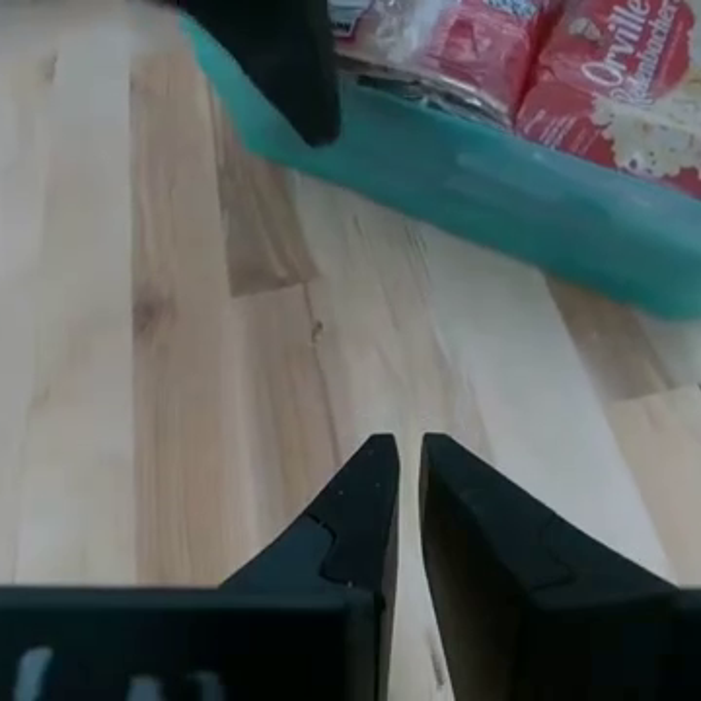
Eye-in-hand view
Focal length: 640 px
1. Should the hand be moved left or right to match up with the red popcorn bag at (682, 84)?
In the photo, the red popcorn bag at (682, 84) is found to the right of the gripper.
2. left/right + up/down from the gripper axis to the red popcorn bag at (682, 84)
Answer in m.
To center the red popcorn bag at (682, 84) on the tool axis, the gripper moves 0.109 m to the right and 0.068 m up.
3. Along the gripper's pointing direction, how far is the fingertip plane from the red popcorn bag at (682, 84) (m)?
The forward distance from the fingertips along the approach axis to the red popcorn bag at (682, 84) is 0.153 m.
